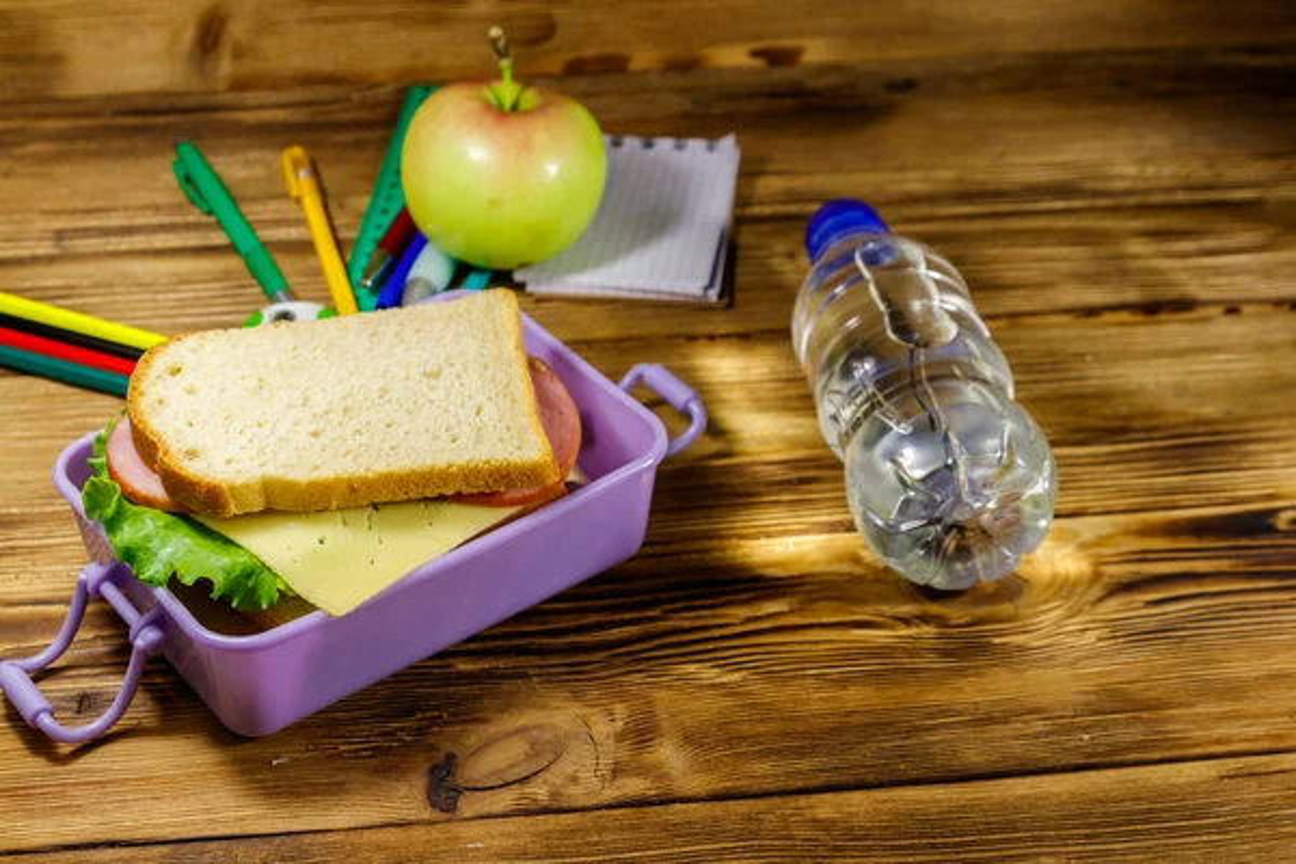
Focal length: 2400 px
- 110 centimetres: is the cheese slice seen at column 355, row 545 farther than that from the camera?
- no
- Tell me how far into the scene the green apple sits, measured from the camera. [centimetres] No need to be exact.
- about 88 centimetres
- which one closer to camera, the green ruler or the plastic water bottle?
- the plastic water bottle
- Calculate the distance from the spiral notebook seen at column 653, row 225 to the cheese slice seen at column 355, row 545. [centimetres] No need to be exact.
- about 27 centimetres
